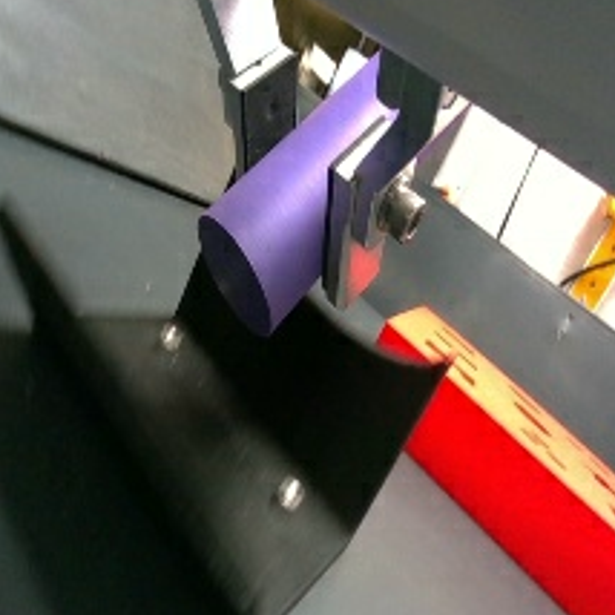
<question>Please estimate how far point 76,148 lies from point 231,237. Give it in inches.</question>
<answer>It comes to 10.8 inches.</answer>
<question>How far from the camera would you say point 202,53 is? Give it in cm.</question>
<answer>49.3 centimeters.</answer>
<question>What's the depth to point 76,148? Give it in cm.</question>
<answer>It's roughly 32.8 centimeters from the lens.</answer>
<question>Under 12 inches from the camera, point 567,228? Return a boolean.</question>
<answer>false</answer>
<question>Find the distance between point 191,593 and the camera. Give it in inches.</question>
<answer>It's about 5.0 inches away.</answer>
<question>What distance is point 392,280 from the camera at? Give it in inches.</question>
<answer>Roughly 24.3 inches.</answer>
